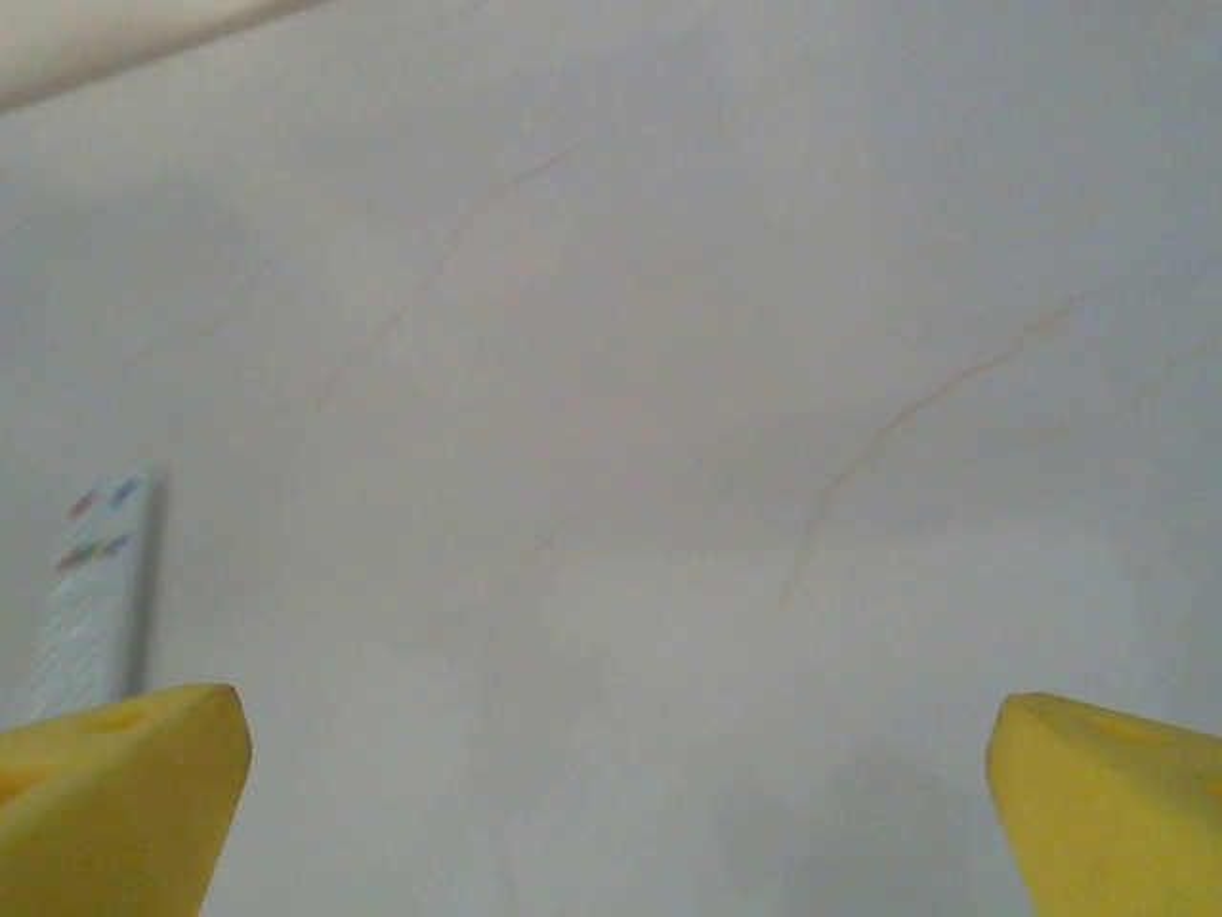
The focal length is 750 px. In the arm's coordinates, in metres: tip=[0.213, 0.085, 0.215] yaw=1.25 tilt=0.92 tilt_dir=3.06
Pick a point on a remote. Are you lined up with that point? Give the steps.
Remote: pixel (90, 640)
Spot straight below the gripper: (780, 767)
Offset right in the image ≈ -0.352 m
Offset up in the image ≈ 0.060 m
Image right, in the arm's axes = (cos(yaw), sin(yaw)) = (cos(1.25), sin(1.25)) = (0.315, 0.949)
Image up, in the arm's axes = (-sin(yaw), cos(yaw)) = (-0.949, 0.315)
Move = offset right × image right + offset up × image up = -0.352 × (0.315, 0.949) + 0.060 × (-0.949, 0.315) = (-0.168, -0.315) m
Goal = tip + move = (0.213, 0.085) + (-0.168, -0.315) = (0.045, -0.230) m
Length of the move = √((-0.168)² + (-0.315)²) = 0.357 m
Lined up (within 0.02 m)? 0.357 ≥ 0.02, so no
